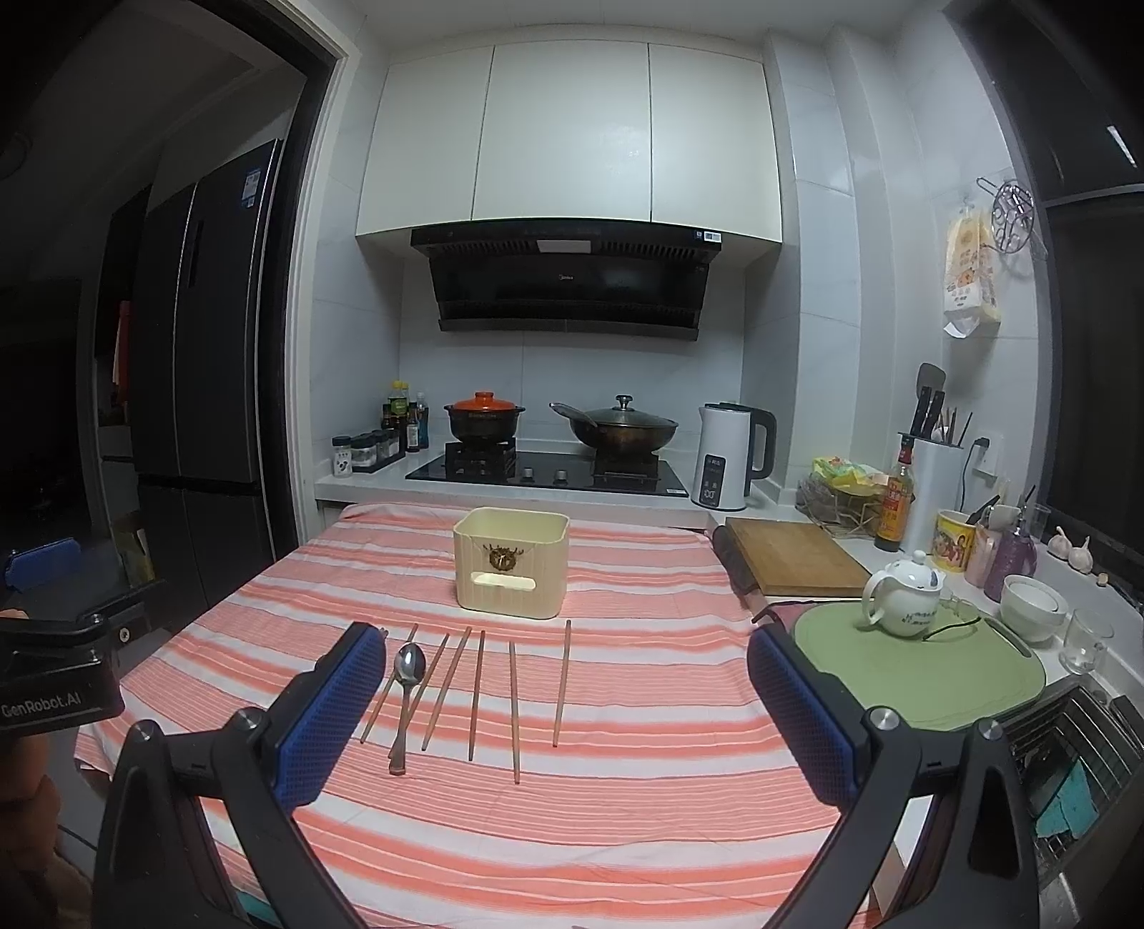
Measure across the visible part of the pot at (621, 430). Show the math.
True span ~ 29.2 cm
Edges: (572, 430), (673, 421)
Span in the image = sqrt((673 - 572)**2 + (430 - 421)**2) = 101 px
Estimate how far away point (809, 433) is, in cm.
100.7
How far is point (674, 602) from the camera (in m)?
0.682
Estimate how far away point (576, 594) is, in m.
0.707
